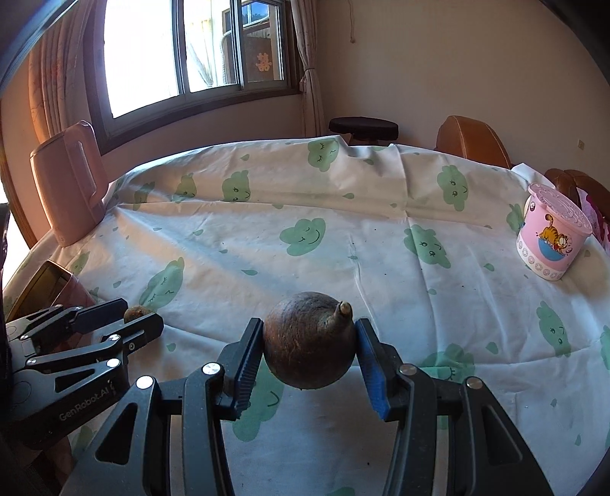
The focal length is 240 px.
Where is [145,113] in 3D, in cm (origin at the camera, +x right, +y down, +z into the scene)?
(-85.9, -79.2, 82.6)

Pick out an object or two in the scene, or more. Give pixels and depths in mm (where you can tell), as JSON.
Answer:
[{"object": "black stool", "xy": [364, 128], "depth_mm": 1572}, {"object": "stem", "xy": [344, 310], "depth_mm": 95}, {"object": "pink cartoon mug", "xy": [553, 237]}]

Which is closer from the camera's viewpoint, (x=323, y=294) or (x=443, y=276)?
(x=323, y=294)

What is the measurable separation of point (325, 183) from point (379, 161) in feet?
0.251

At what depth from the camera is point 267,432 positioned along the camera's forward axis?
10.4 centimetres

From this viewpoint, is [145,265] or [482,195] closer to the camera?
[145,265]

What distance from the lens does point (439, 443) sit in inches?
3.29

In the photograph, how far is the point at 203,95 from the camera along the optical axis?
1091 millimetres

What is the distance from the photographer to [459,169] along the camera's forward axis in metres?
0.245

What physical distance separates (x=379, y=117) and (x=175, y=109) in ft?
5.889

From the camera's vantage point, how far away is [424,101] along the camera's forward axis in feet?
5.127

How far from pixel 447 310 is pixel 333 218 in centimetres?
15.3

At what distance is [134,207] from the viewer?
305mm

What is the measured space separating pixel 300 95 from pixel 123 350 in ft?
7.663

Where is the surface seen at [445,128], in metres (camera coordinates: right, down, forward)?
(0.914, -0.889, 1.165)

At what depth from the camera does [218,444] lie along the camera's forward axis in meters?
0.043

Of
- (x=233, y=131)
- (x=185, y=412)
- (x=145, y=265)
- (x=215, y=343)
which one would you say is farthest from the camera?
(x=233, y=131)

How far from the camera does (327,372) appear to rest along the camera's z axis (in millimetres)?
92
